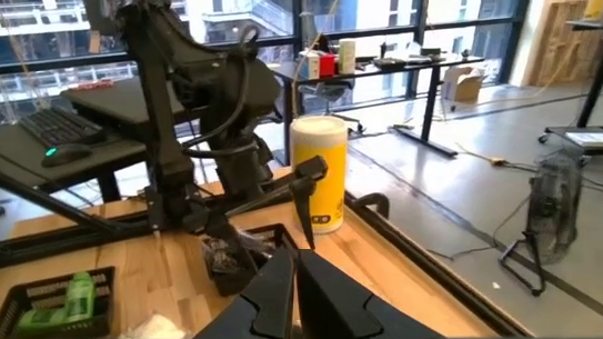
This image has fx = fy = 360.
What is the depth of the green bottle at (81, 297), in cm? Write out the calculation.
Physical size ≈ 3.8 cm
Opposite edges: (67, 296), (93, 299)
Size in pixels = √((93 − 67)² + (299 − 296)²) = 26 px
Distance = focal length × physical size / size in pixels = 360 × 3.8 / 26 = 52.6 cm
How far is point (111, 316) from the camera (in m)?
0.54
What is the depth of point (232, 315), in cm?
6.6
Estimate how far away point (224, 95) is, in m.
0.39
